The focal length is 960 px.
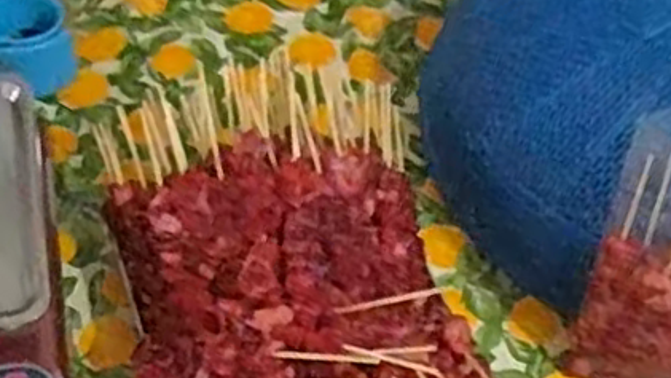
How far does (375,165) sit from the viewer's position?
2.451 feet

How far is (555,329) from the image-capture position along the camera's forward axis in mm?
803

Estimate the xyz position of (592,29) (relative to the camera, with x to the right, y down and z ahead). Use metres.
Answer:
(0.213, -0.131, 0.830)

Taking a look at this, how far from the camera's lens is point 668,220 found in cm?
71.3

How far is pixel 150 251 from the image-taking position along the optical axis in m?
0.727

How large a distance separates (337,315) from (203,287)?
0.105m

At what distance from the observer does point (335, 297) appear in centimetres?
67.0

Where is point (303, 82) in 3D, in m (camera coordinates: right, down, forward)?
(-0.027, -0.086, 0.802)

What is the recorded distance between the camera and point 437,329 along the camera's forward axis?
71.3cm

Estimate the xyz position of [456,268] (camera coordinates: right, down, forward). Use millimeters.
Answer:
(104, 70, 830)

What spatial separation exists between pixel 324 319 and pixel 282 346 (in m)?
0.035

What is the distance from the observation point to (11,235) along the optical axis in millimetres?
677

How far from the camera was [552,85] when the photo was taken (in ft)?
2.754

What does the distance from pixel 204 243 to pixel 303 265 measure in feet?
0.270

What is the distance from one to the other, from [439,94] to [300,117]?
0.226 m

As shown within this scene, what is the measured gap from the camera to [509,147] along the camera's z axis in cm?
85.5

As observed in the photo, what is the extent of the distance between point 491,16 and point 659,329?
33.1cm
